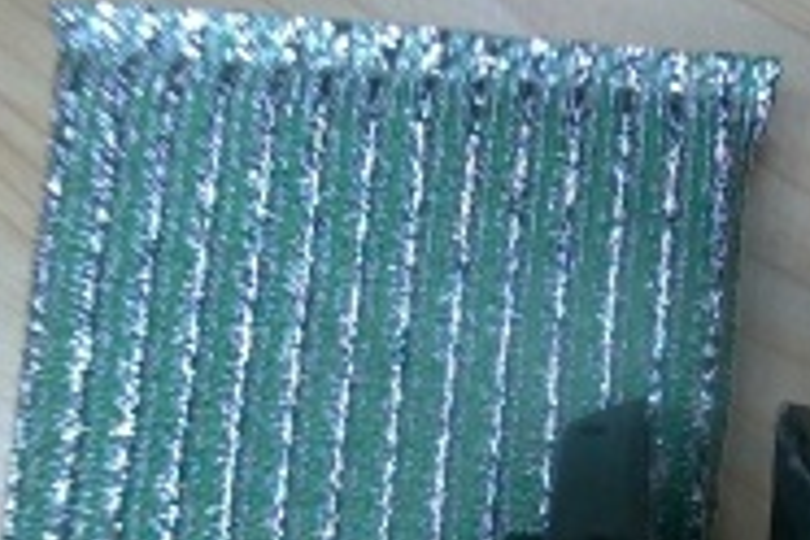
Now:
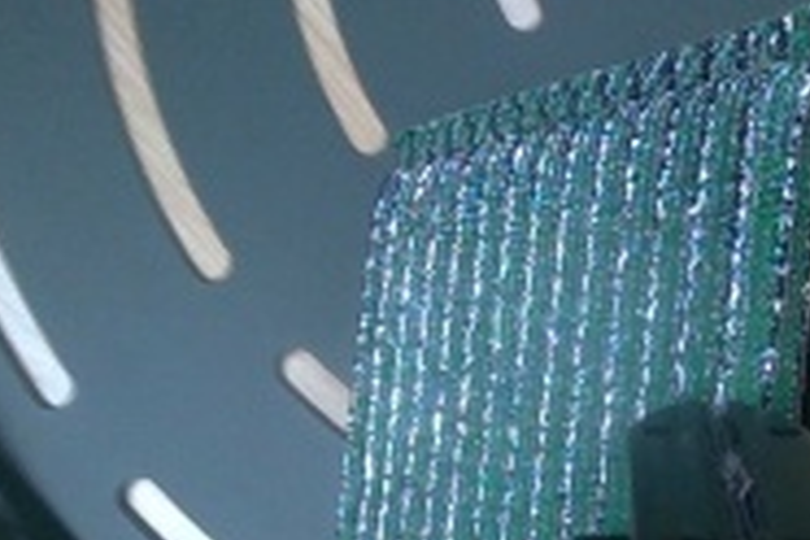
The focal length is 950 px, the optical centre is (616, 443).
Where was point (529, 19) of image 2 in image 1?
out of view
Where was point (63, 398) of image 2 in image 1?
out of view
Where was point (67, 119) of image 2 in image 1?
out of view
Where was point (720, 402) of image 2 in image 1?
moved
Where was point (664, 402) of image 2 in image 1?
moved
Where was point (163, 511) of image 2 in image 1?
out of view
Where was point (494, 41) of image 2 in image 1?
out of view
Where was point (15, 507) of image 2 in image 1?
out of view
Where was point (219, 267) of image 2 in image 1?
out of view
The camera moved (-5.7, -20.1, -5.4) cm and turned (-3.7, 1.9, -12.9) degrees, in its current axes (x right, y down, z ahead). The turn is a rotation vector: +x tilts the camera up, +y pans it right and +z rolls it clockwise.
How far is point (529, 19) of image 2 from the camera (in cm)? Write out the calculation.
Same point in image 1: out of view, so can't triangulate
Depth ≈ 19.3 cm
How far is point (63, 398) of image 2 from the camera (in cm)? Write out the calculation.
Same point in image 1: out of view, so can't triangulate
Depth ≈ 18.9 cm
